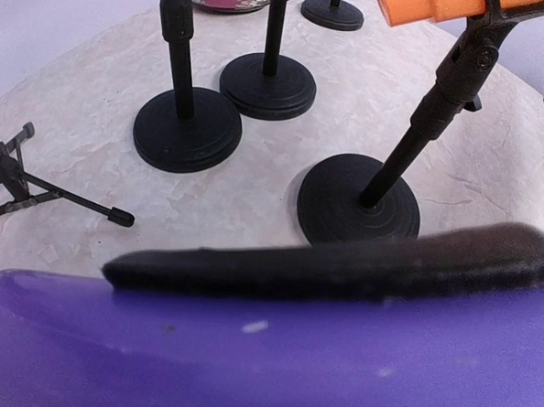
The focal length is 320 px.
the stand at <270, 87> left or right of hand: Right.
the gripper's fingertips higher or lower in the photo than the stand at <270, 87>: Lower.
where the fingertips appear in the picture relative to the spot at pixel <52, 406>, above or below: Above.
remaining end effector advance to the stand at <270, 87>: 29 centimetres.
